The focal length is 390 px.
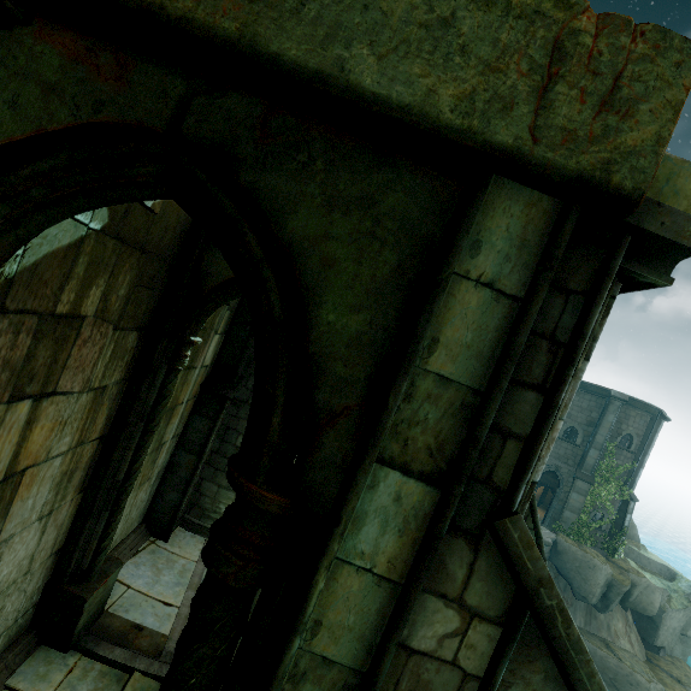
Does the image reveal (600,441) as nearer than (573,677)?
No

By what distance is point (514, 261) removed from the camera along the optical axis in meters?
1.83

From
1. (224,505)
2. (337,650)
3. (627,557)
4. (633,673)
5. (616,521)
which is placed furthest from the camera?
(627,557)

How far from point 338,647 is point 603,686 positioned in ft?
4.20

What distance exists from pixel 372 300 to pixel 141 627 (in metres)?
8.08

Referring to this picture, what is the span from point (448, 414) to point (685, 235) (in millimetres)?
1362

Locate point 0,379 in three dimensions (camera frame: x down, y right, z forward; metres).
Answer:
(0.31, -3.11, 3.34)

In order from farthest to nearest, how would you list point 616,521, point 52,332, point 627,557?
1. point 627,557
2. point 616,521
3. point 52,332

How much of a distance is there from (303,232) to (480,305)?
2.97 ft

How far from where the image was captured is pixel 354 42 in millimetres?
1683

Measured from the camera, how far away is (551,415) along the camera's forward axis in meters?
1.88

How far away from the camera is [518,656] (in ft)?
6.28

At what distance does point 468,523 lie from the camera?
1896mm

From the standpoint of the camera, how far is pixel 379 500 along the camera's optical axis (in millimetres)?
1827

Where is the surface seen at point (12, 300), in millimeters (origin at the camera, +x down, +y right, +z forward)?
(-379, -2821, 3150)

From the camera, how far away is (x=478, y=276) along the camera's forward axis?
6.00 feet

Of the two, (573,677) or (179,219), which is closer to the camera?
(573,677)

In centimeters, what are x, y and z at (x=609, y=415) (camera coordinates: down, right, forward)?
(447, 1661, 2498)

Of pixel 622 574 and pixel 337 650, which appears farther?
pixel 622 574

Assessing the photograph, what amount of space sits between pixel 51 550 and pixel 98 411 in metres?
2.26

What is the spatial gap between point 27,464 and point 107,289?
214cm

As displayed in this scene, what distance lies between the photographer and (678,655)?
80.8 ft

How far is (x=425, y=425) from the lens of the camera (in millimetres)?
1829
